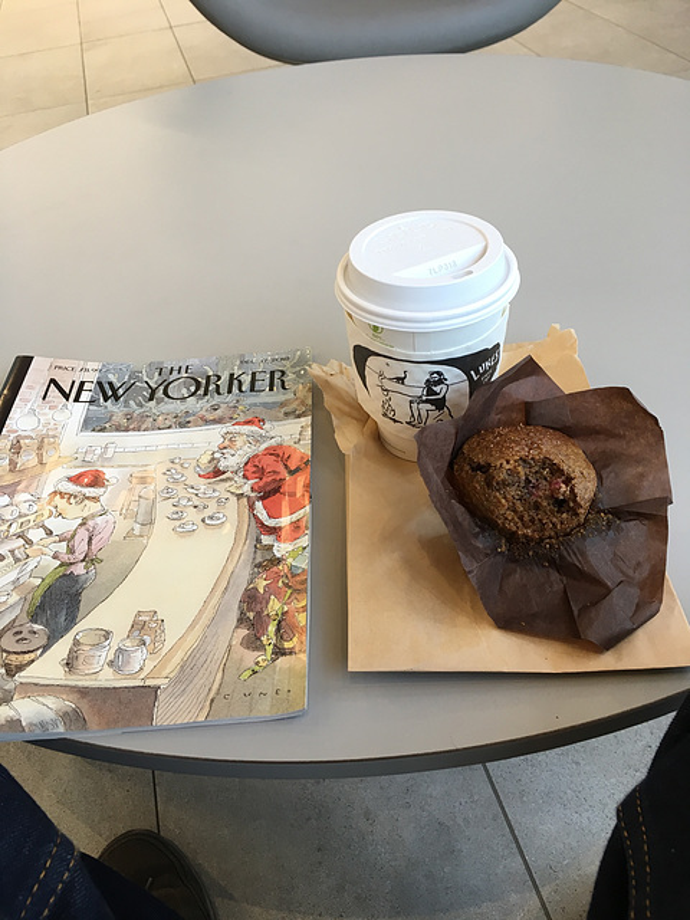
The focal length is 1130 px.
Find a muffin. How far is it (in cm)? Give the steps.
Position in the image: (525, 482)
Opposite edges: (453, 462), (592, 499)
Apparent size = √((592 − 453)² + (499 − 462)²) = 144 px
Actual size ≈ 7.6 cm
Depth = focal length × actual size ÷ apparent size = 1130 × 7.6 ÷ 144 = 59.6 cm
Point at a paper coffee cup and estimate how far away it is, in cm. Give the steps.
Position in the image: (424, 318)
Opposite edges: (398, 456), (444, 212)
Apparent size = √((444 − 398)² + (456 − 212)²) = 248 px
Actual size ≈ 13.4 cm
Depth = focal length × actual size ÷ apparent size = 1130 × 13.4 ÷ 248 = 61.1 cm
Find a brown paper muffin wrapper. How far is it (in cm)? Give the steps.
Position in the image: (584, 561)
Opposite edges: (518, 365), (610, 647)
Apparent size = √((610 − 518)² + (647 − 365)²) = 297 px
Actual size ≈ 15.4 cm
Depth = focal length × actual size ÷ apparent size = 1130 × 15.4 ÷ 297 = 58.6 cm
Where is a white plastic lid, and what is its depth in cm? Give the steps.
Position in the image: (427, 272)
Opposite edges: (337, 278), (516, 265)
Apparent size = √((516 − 337)² + (278 − 265)²) = 179 px
Actual size ≈ 9.6 cm
Depth = focal length × actual size ÷ apparent size = 1130 × 9.6 ÷ 179 = 60.6 cm
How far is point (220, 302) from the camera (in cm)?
82.0
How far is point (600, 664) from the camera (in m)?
0.565
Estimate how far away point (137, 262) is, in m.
0.866
